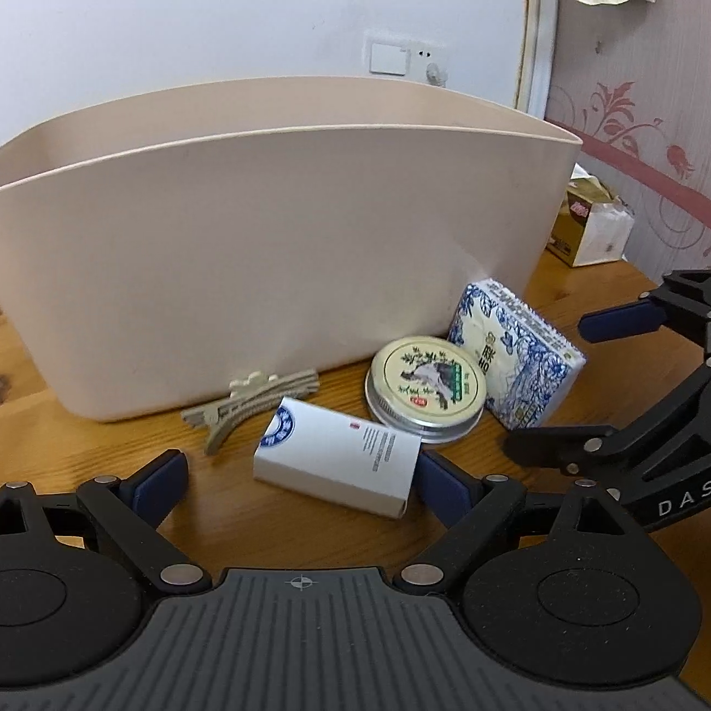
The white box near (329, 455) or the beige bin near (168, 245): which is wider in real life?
The beige bin

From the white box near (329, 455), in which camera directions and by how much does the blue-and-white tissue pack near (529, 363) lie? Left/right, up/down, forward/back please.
Right: 9 cm, up: 3 cm, forward: 1 cm

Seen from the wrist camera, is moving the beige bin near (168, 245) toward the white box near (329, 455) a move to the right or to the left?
Right

